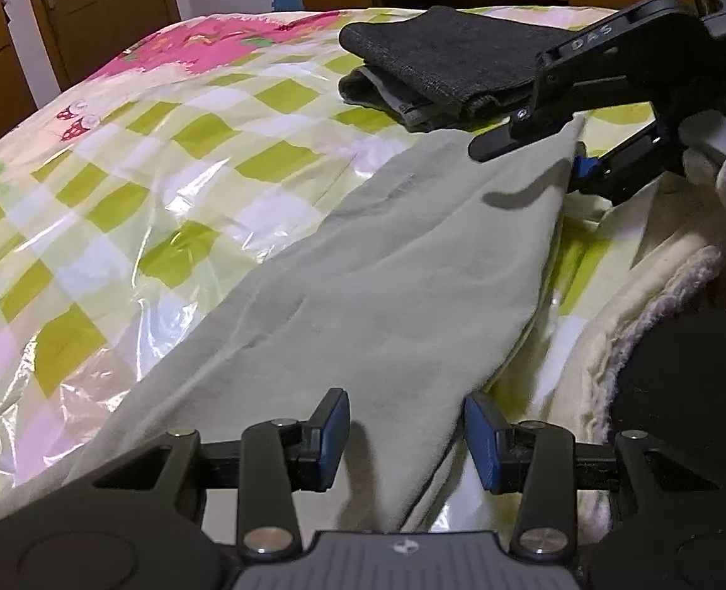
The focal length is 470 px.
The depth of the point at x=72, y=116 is 64 centimeters.
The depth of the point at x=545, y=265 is 22 centimeters.
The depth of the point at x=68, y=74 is 211 centimeters.
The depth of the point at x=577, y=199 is 27 centimeters.
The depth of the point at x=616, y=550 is 5 centimeters.
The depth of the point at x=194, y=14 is 256 centimeters.
